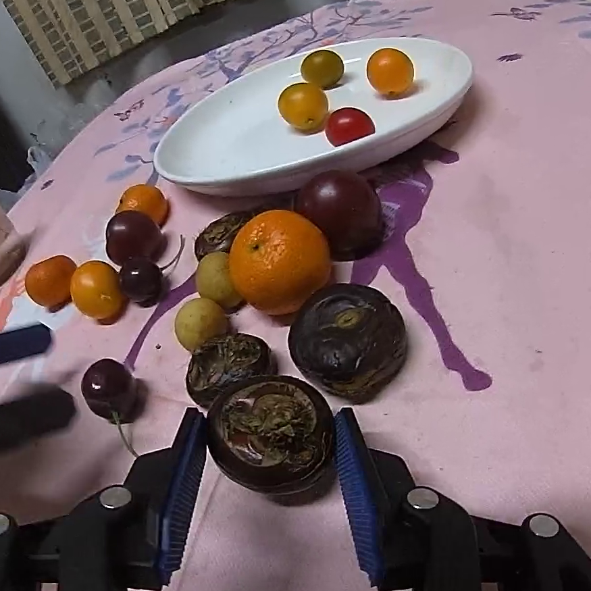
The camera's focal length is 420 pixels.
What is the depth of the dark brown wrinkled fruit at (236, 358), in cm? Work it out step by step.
Actual size ≈ 3.6 cm
Edges: (186, 386), (265, 342)
Size in pixels = √((265 − 186)² + (386 − 342)²) = 90 px
Distance = focal length × actual size ÷ size in pixels = 420 × 3.6 ÷ 90 = 16.8 cm
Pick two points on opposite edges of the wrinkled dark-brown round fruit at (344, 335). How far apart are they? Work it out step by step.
Actual size ≈ 4.3 cm
Edges: (301, 309), (399, 369)
Size in pixels = √((399 − 301)² + (369 − 309)²) = 115 px
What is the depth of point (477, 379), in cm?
13.0
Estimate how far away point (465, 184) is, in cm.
19.5
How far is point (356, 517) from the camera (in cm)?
8.5
